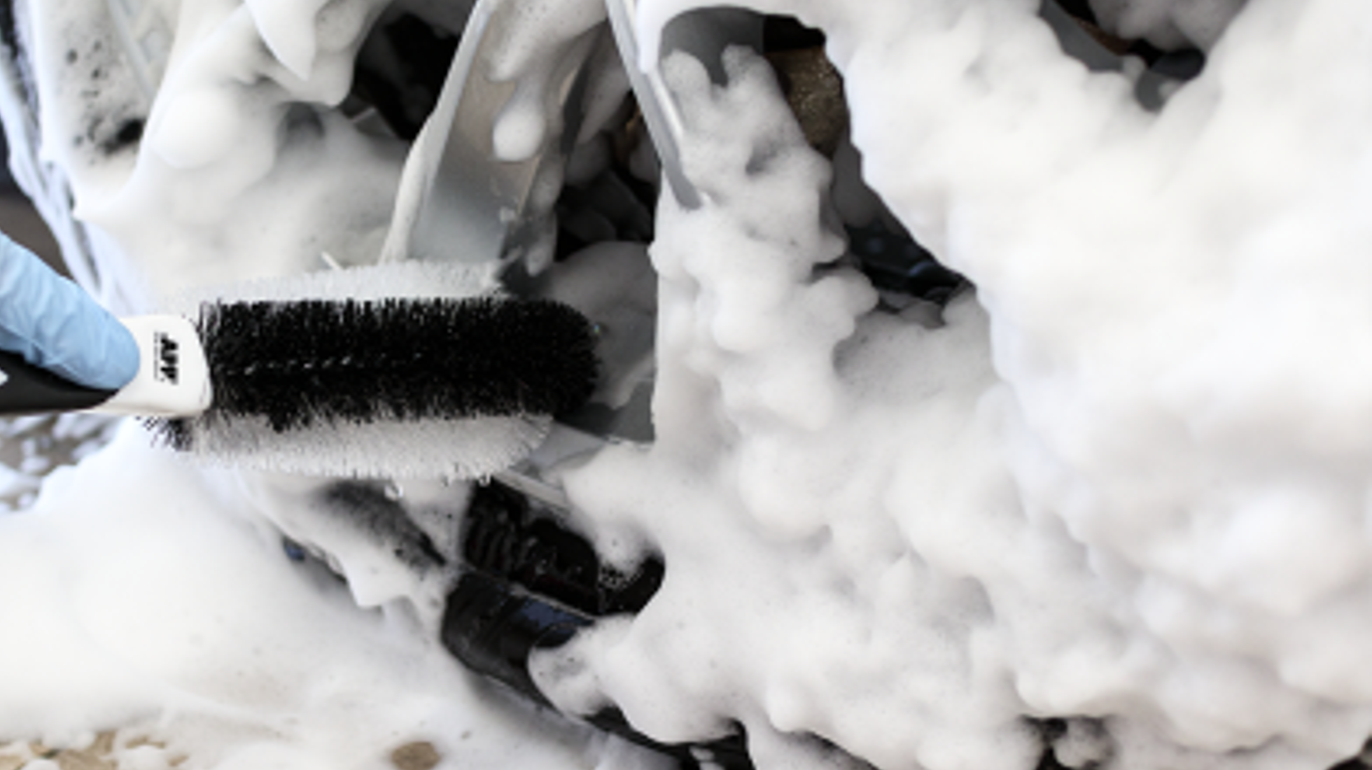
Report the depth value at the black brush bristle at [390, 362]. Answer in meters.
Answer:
About 0.762 meters.
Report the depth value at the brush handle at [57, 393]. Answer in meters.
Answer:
About 0.705 meters.
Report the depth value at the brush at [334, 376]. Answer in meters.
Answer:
About 0.763 meters.
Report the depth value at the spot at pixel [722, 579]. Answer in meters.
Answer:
About 0.734 meters.
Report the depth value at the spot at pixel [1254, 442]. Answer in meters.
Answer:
About 0.605 meters.
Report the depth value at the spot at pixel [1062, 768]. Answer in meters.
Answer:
About 0.692 meters.
